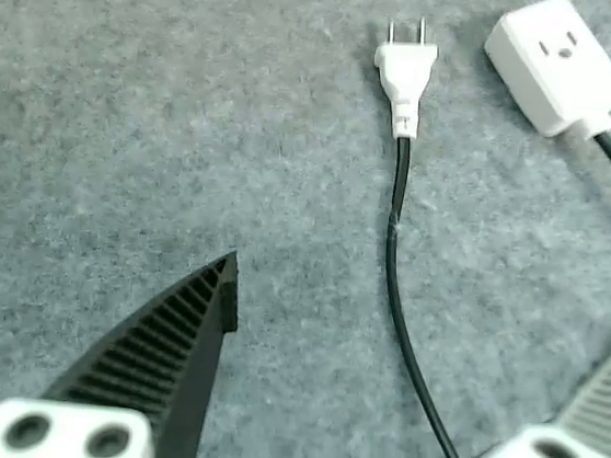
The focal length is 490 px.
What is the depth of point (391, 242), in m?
0.18
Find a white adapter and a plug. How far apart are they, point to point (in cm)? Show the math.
White adapter: at (551, 63), depth ≈ 18.4 cm
Plug: at (405, 63), depth ≈ 19.7 cm
Offset in the image plane ≈ 5.0 cm
Depth offset = 19.7 - 18.4 = 1.3 cm
Distance = √(offset in the image plane² + depth offset²) = √(5.0² + 1.3²) = 5.2 cm
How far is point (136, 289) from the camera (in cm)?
18.9
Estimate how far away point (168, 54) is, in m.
0.22
